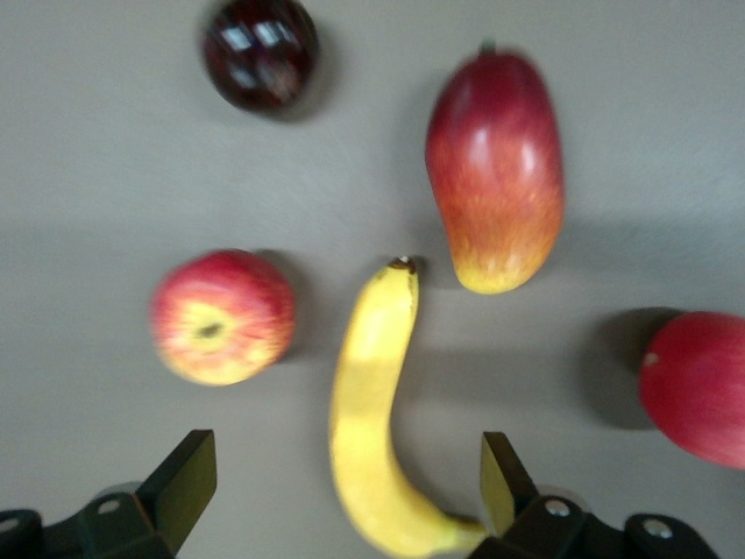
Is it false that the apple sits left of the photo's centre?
no
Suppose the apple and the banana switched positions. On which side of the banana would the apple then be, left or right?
right
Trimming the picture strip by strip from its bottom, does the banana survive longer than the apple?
no
